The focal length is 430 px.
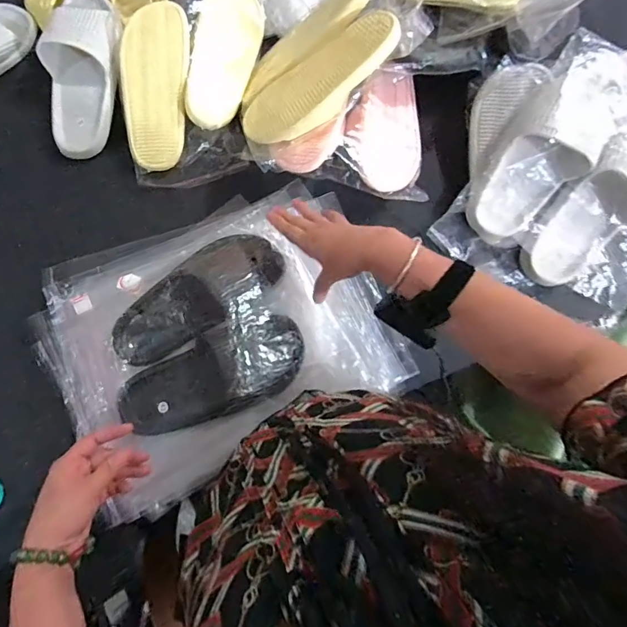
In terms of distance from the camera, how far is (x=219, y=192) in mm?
648

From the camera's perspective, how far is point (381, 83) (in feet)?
2.10

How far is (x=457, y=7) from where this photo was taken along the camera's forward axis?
616mm

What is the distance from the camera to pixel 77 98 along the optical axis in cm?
59.1

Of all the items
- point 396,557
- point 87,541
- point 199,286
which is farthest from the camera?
point 199,286

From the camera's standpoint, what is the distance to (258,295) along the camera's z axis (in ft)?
1.89

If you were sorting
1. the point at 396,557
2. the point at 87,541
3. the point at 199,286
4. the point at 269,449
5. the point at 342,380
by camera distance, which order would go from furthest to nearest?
1. the point at 342,380
2. the point at 199,286
3. the point at 87,541
4. the point at 269,449
5. the point at 396,557

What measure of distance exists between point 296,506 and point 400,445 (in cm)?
8.0

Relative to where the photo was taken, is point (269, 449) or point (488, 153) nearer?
point (269, 449)

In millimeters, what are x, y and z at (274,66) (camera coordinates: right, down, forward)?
(-61, -380, 599)

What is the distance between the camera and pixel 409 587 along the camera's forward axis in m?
0.24

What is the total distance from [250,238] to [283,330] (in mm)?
149

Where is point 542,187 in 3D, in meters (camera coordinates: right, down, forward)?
(0.314, -0.184, 0.638)

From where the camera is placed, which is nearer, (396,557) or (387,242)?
(396,557)

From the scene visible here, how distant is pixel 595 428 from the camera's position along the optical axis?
0.32 meters

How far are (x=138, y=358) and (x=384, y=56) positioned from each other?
1.644 ft

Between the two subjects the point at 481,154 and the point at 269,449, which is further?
the point at 481,154

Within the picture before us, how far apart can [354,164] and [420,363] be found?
298 millimetres

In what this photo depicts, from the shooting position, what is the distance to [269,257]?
0.61 metres

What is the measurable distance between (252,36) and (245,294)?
44.2 centimetres

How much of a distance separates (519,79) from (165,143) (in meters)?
0.55

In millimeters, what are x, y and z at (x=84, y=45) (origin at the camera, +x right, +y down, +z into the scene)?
(-348, -407, 546)

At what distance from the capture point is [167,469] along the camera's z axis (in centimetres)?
59.8
